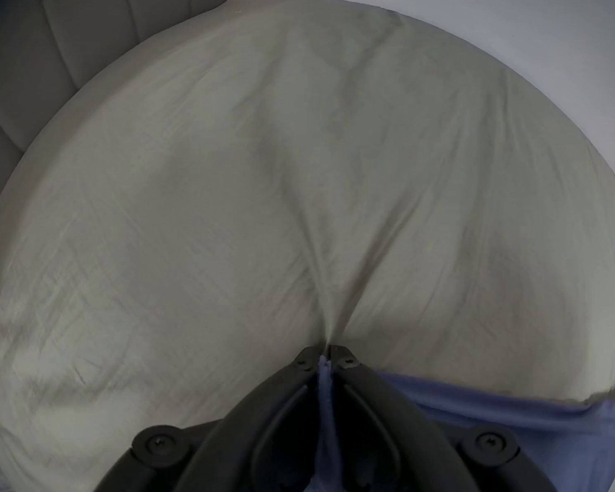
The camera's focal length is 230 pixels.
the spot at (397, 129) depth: 14.8 cm
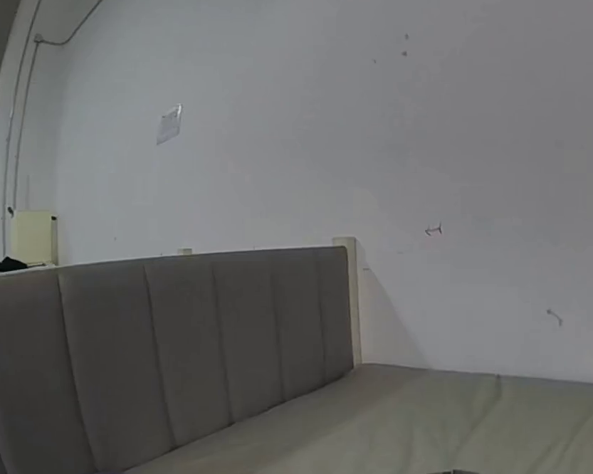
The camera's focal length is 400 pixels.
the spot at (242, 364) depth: 86.2 cm
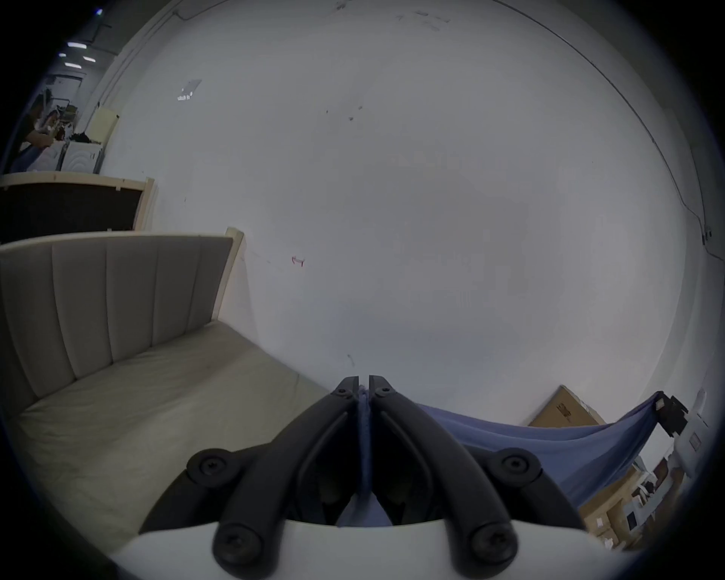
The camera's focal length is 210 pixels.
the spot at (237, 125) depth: 64.3 cm
